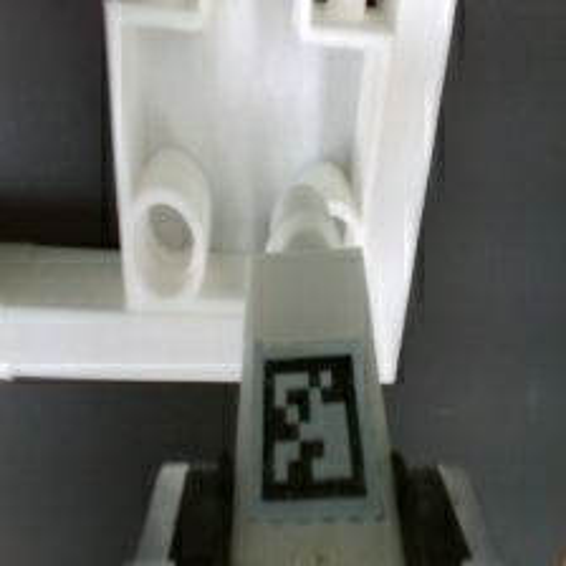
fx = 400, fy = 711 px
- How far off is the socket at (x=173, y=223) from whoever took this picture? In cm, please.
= 18.8
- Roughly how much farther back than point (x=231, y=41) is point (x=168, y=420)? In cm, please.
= 5.9
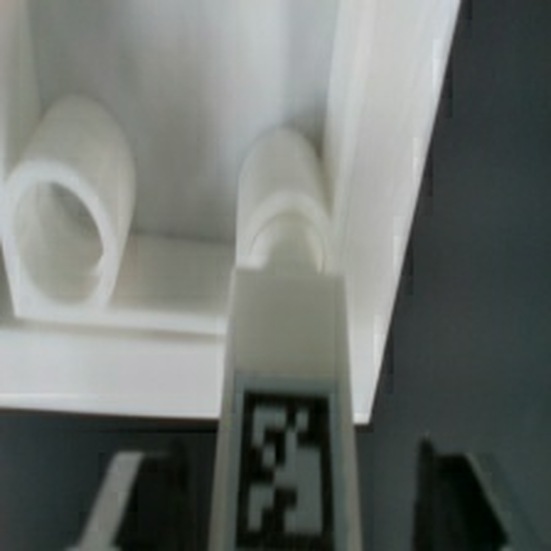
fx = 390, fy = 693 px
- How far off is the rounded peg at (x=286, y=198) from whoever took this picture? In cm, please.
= 11.6
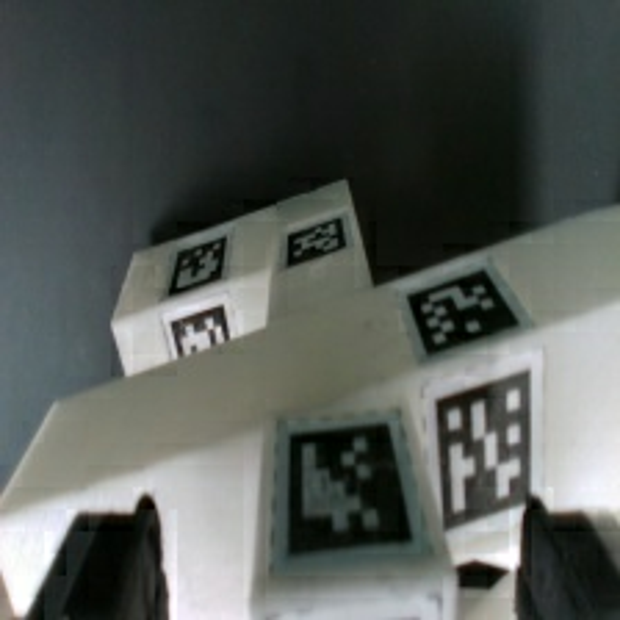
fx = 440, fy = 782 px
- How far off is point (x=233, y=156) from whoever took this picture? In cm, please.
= 17.9
